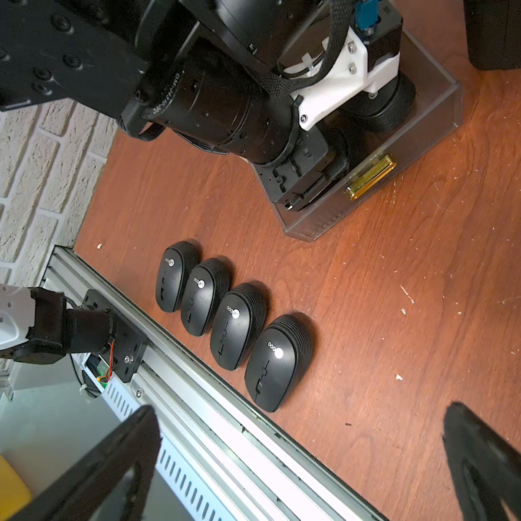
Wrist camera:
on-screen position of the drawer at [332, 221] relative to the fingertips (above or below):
above
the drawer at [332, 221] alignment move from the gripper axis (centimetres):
3 to the right, 2 down
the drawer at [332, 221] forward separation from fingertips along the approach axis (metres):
0.24
